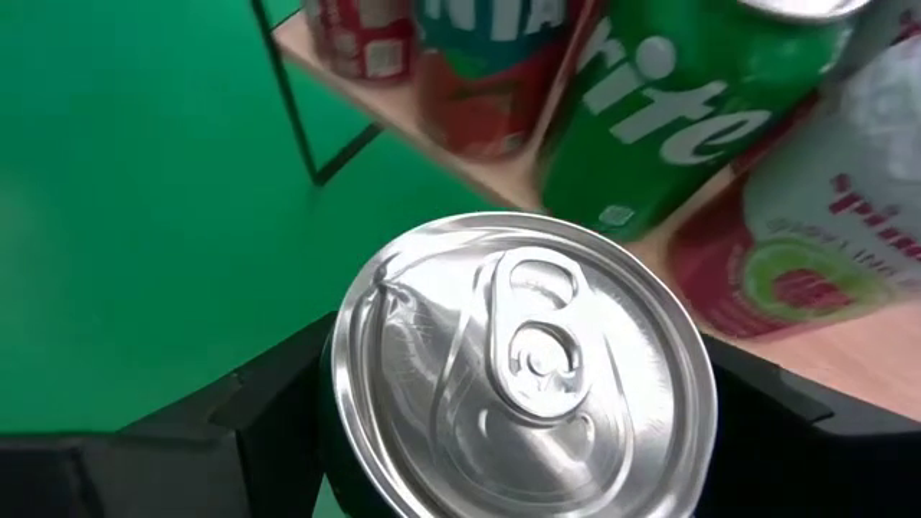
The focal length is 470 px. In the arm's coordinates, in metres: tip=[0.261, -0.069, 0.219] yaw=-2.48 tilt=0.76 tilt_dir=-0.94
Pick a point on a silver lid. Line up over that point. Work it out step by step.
Silver lid: pixel (523, 374)
Where the gripper would land: (503, 335)
Error right in the image ≈ -0.002 m
Error up in the image ≈ -0.015 m
Image right, in the arm's axes = (cos(yaw), sin(yaw)) = (cos(-2.48), sin(-2.48)) = (-0.789, -0.614)
Image up, in the arm's axes = (-sin(yaw), cos(yaw)) = (0.614, -0.789)
Move = error right × image right + error up × image up = -0.002 × (-0.789, -0.614) + (-0.015) × (0.614, -0.789) = (-0.008, 0.013) m
Goal = tip + move = (0.261, -0.069) + (-0.008, 0.013) = (0.253, -0.056) m
Length of the move = √((-0.008)² + 0.013²) = 0.015 m
Lined up before the move (within 0.02 m)? 0.015 < 0.02, so yes
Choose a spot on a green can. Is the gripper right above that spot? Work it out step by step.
Green can: pixel (698, 66)
Where the gripper would land: (503, 335)
Error right in the image ≈ 0.049 m
Error up in the image ≈ 0.065 m
Image right, in the arm's axes = (cos(yaw), sin(yaw)) = (cos(-2.48), sin(-2.48)) = (-0.789, -0.614)
Image up, in the arm's axes = (-sin(yaw), cos(yaw)) = (0.614, -0.789)
Move = error right × image right + error up × image up = 0.049 × (-0.789, -0.614) + 0.065 × (0.614, -0.789) = (0.001, -0.081) m
Goal = tip + move = (0.261, -0.069) + (0.001, -0.081) = (0.262, -0.150) m
Length of the move = √(0.001² + (-0.081)²) = 0.081 m
Lined up (within 0.02 m)? 0.081 ≥ 0.02, so no
